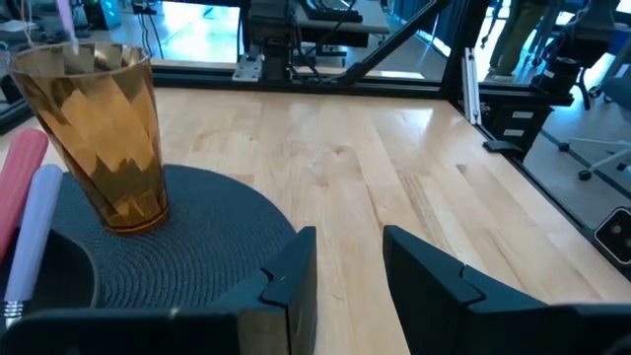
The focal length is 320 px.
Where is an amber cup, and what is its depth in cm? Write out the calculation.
Position in the image: (86, 89)
Opposite edges: (61, 155), (154, 99)
Size in the image = sqrt((154 - 61)^2 + (155 - 99)^2) = 109 px
Actual size: about 8.1 cm
Distance = focal length * actual size / size in the image = 320 * 8.1 / 109 = 23.8 cm
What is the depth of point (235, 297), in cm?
6.1
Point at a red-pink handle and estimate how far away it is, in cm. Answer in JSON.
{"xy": [30, 144], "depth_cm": 21.2}
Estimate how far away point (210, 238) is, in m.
0.310
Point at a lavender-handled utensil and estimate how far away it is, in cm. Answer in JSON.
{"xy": [46, 177], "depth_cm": 20.5}
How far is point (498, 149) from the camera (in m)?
0.496
